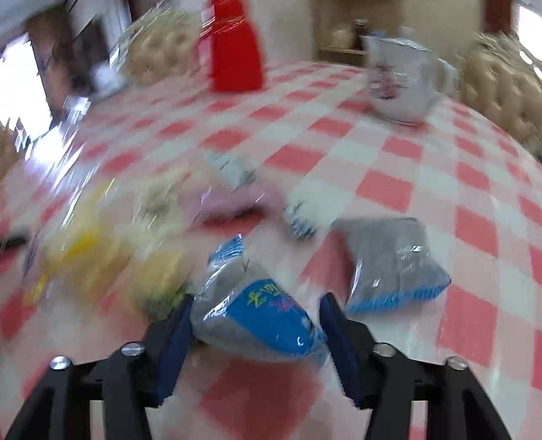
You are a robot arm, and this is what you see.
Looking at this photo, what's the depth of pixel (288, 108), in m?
approx. 0.425 m
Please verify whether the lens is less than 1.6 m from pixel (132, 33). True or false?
true
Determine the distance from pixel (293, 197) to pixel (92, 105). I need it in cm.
approx. 306.7 cm
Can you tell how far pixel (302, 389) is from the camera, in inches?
approx. 4.8 in
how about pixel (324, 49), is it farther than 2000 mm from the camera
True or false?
false
